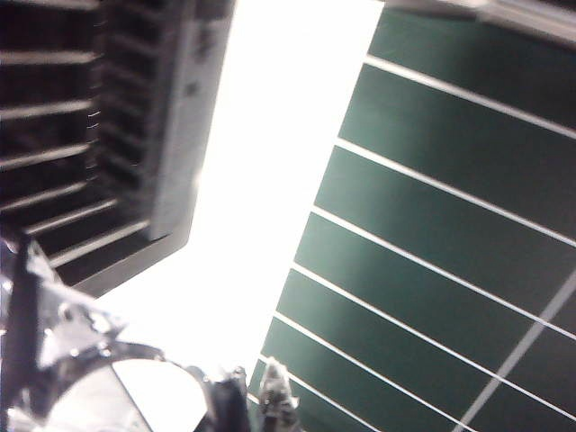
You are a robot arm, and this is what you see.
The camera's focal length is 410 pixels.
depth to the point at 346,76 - 35 cm.
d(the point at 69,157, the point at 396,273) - 30 cm.
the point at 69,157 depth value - 29 cm.
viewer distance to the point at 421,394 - 44 cm.
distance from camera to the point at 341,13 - 34 cm.
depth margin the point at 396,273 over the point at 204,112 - 13 cm.
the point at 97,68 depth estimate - 27 cm.
